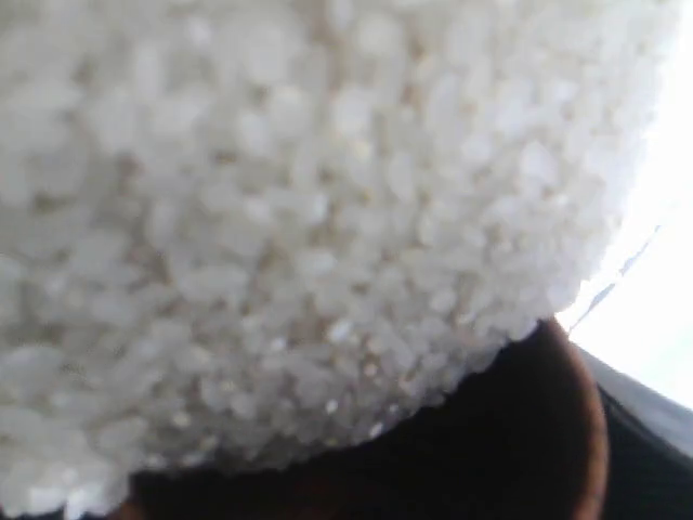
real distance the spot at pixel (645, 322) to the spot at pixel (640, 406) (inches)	13
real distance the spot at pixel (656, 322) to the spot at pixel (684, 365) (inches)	7
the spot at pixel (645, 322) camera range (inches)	14
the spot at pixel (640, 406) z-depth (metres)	0.08
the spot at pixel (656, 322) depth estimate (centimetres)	38
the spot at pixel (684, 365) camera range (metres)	0.50
